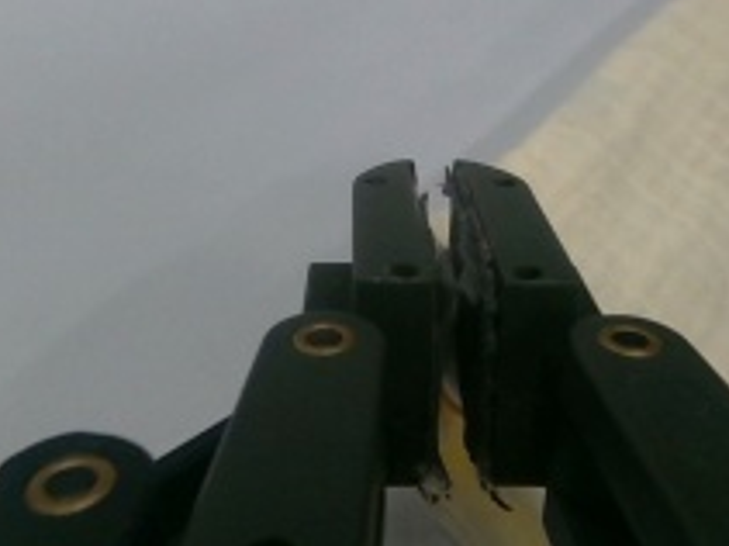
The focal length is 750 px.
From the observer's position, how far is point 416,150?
14.9 cm

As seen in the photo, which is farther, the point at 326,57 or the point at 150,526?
the point at 326,57

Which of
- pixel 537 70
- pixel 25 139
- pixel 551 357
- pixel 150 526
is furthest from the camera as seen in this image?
pixel 537 70

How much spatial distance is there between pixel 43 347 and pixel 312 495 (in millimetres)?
80

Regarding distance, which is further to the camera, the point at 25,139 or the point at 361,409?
the point at 25,139

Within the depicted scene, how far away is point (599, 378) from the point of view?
0.069 metres

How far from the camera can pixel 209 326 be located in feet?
0.418

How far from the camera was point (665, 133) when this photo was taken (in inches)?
6.21

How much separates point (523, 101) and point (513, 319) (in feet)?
0.295

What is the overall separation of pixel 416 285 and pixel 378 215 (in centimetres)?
1.7

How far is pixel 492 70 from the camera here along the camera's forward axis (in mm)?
161

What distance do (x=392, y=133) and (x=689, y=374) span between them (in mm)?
93

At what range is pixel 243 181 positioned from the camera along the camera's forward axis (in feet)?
0.462

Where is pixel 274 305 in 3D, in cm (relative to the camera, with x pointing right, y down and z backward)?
(-1.5, 0.6, -13.0)

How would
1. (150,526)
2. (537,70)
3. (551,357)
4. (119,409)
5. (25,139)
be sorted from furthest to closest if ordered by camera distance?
(537,70), (25,139), (119,409), (551,357), (150,526)

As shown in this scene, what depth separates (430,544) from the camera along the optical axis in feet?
0.345

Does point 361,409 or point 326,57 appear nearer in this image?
point 361,409

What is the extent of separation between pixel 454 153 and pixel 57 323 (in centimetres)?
8.0

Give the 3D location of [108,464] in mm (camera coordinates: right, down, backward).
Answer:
(-21, 16, -64)

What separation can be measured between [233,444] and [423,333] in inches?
1.12

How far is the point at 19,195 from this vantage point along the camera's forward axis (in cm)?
13.4

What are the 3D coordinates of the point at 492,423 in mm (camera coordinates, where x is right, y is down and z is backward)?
(14, 17, -85)

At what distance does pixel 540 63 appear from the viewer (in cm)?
16.4
